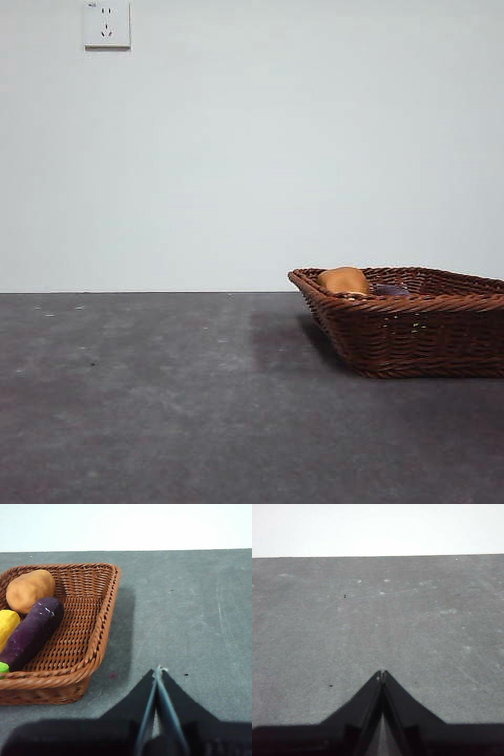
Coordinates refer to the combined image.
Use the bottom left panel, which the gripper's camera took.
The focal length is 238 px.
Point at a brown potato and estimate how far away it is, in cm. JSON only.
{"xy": [31, 590], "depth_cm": 33.9}
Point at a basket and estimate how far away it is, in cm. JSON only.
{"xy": [100, 633], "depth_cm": 26.2}
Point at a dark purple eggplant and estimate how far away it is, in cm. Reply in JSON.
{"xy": [31, 633], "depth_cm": 27.7}
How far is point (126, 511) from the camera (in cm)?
63.6
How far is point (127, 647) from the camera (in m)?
0.34
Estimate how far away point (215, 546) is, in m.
0.70
